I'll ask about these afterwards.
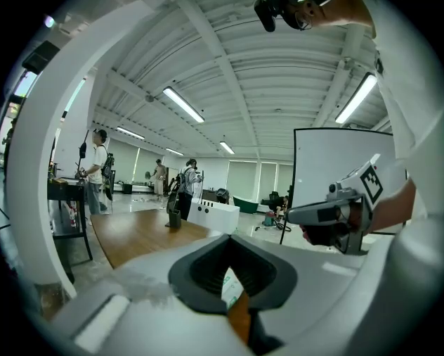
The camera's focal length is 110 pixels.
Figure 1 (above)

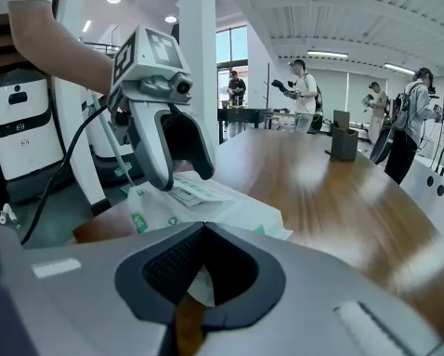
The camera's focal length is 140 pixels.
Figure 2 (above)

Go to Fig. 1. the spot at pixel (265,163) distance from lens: 14.7 feet.
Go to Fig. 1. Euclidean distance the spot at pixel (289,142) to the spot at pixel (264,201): 8.5 feet.
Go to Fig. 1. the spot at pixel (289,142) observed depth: 10.5 feet.
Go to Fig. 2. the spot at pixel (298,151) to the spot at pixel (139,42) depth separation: 1.3 feet.
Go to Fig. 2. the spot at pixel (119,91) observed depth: 0.4 feet.
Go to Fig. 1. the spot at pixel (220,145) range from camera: 14.8 feet.
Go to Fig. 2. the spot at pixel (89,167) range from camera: 1.9 feet.
